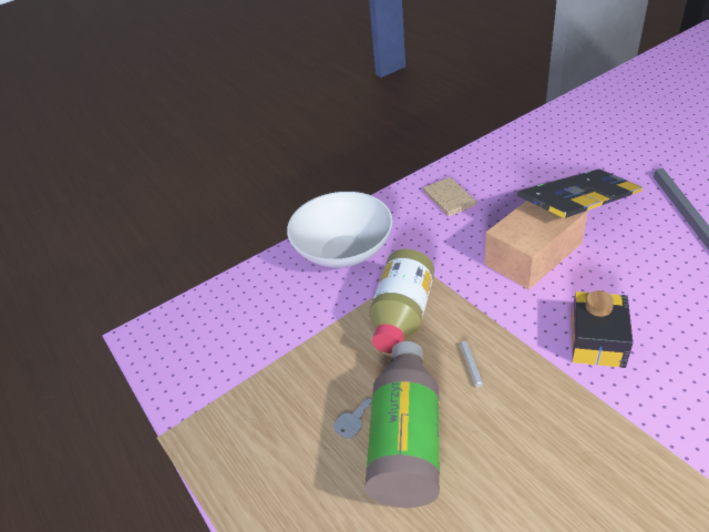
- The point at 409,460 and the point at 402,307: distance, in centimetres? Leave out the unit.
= 17
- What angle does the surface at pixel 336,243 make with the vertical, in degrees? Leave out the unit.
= 89
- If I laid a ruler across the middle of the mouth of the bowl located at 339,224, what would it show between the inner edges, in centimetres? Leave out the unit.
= 12
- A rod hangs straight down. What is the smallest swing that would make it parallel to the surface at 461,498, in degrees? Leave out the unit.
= 90
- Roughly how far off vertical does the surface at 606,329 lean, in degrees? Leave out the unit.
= 90
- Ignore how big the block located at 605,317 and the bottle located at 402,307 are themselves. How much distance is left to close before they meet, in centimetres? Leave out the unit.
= 15
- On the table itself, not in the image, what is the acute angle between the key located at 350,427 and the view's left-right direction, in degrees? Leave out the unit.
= 51
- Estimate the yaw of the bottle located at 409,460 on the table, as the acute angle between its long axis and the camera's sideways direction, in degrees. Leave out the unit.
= 85
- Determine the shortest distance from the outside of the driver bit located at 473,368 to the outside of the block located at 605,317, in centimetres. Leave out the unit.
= 9
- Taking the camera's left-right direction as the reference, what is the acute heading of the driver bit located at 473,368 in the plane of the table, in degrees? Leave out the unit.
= 80
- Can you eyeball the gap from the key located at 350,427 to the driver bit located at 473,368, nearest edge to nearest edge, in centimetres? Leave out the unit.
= 10
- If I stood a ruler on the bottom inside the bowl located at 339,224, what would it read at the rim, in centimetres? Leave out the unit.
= 4
